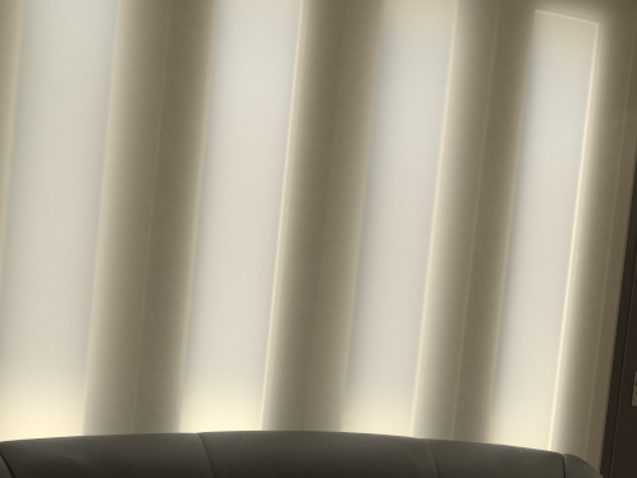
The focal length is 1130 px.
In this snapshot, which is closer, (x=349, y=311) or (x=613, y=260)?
(x=349, y=311)

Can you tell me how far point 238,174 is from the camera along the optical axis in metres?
3.60

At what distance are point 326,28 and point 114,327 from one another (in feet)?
3.77

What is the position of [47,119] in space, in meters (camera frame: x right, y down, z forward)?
(-0.77, -0.34, 3.41)

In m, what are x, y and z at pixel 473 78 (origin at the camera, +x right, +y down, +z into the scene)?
(0.53, -0.54, 3.87)

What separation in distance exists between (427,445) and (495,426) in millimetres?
466

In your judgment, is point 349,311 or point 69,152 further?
point 349,311

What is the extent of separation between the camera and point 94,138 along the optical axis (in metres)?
3.46

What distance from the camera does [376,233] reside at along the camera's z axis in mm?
3766

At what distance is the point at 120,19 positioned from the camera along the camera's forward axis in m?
3.47

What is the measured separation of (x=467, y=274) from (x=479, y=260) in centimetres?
7

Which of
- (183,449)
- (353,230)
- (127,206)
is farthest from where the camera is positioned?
(353,230)

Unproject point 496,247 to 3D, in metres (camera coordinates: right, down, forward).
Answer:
(0.62, 0.03, 3.92)

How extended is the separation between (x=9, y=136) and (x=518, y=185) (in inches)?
65.7

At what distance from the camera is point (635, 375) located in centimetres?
418

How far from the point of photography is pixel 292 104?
12.0 feet

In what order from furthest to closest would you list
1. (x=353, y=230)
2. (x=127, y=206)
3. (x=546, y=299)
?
1. (x=546, y=299)
2. (x=353, y=230)
3. (x=127, y=206)

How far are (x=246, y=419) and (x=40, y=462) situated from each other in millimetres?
721

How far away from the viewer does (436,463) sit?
350cm

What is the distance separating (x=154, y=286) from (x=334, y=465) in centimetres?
78

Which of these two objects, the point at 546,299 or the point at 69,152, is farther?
the point at 546,299

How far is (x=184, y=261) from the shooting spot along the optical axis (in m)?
3.56

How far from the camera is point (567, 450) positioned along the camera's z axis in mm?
4051
